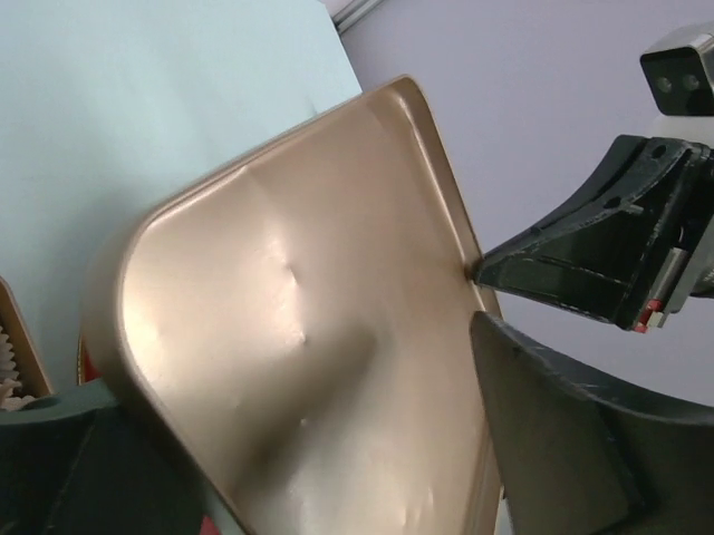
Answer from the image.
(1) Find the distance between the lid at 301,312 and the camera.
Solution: Its depth is about 12.5cm.
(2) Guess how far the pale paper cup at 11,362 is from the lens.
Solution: Estimated at 23.4cm.
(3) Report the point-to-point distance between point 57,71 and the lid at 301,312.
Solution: Roughly 34.9cm.
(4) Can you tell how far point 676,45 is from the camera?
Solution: Depth: 22.8cm.
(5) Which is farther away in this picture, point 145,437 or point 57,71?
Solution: Point 57,71 sits farther back.
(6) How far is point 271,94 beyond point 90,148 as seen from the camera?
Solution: Point 271,94 sits 22.3cm further back.
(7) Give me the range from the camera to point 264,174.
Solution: Maybe 12.0cm.
